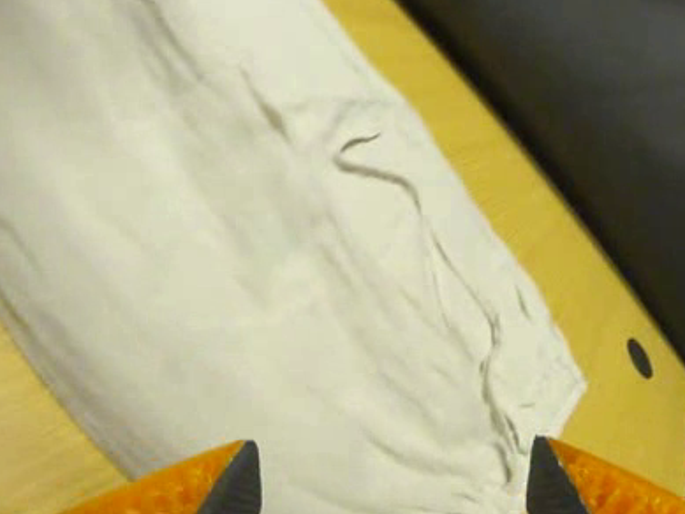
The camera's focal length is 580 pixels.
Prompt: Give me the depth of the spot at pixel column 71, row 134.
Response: 0.25 m

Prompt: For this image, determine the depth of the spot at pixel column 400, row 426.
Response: 0.28 m

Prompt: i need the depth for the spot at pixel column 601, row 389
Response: 0.48 m

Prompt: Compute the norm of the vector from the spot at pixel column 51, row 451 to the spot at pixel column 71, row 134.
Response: 0.17 m

